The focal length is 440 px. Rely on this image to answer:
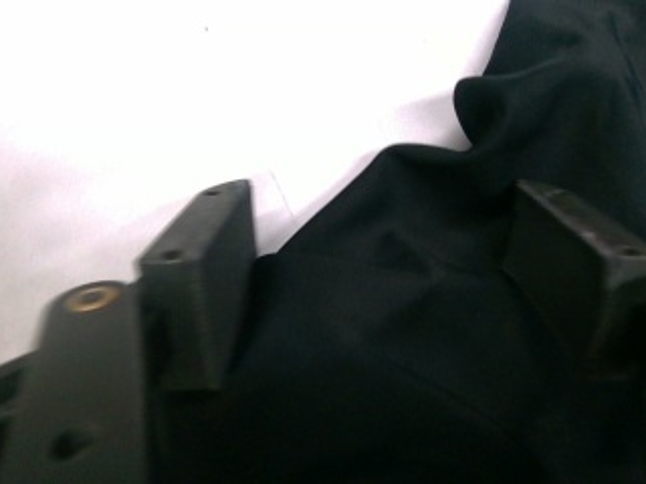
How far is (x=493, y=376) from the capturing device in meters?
0.089

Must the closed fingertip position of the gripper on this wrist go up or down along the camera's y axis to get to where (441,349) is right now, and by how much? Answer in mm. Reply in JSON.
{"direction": "down", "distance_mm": 27}

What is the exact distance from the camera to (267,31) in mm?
118

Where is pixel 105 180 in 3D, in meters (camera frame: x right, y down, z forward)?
(-0.052, -0.015, 0.110)

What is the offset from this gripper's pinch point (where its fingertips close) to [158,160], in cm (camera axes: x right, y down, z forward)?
(-5.4, -1.5, 0.4)

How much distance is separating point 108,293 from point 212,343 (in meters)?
0.019

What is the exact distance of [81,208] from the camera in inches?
4.27

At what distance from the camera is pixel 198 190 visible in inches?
4.29

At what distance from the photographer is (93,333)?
0.219ft

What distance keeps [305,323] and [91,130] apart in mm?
72

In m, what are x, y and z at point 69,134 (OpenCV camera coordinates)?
(-0.062, -0.026, 0.112)

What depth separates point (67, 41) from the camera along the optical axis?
11.7 cm

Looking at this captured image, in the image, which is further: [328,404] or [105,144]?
[105,144]

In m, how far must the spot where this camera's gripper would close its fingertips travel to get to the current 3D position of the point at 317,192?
0.017

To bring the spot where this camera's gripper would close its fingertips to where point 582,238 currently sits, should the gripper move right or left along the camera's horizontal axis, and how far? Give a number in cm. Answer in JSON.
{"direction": "right", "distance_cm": 3.2}

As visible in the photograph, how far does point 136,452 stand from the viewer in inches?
1.98

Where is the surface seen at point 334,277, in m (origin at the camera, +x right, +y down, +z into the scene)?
(0.003, 0.008, 0.095)

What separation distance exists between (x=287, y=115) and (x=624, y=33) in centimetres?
8.8

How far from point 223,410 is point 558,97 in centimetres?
10.0

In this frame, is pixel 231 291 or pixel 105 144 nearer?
pixel 231 291

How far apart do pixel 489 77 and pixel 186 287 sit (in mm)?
79

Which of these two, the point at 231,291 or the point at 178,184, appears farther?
the point at 178,184

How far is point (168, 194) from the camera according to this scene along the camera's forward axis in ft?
0.358

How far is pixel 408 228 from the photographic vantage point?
3.79 inches

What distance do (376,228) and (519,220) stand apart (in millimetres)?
32
